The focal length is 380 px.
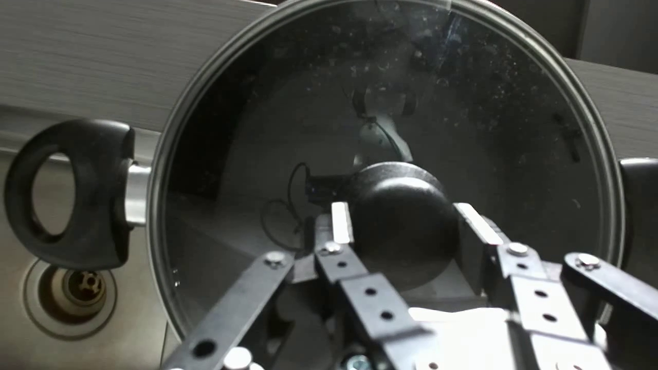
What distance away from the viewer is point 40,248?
0.620 feet

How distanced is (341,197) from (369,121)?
5.9cm

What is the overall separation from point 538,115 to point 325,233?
0.470ft

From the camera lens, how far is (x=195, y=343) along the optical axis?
85 millimetres

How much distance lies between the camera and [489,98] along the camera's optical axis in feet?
0.686

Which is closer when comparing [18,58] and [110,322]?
[18,58]

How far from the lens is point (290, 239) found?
216mm

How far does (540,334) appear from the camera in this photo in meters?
0.081

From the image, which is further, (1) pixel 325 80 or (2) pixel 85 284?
(2) pixel 85 284

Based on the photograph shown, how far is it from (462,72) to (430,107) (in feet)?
0.085

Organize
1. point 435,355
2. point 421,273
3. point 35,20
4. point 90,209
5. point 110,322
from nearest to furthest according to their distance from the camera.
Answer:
1. point 435,355
2. point 421,273
3. point 90,209
4. point 35,20
5. point 110,322

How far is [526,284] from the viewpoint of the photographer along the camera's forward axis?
10.0cm

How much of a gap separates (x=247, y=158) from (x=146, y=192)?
0.057 m

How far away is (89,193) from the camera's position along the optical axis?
0.643 feet

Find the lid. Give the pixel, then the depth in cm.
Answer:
[493, 134], 21.1 cm

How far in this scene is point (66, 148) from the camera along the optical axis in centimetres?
19.3

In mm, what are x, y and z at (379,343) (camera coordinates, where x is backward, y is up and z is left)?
(-80, -33, -10)

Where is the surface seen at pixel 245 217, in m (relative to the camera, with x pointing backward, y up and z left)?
(-0.213, -0.018, 0.048)
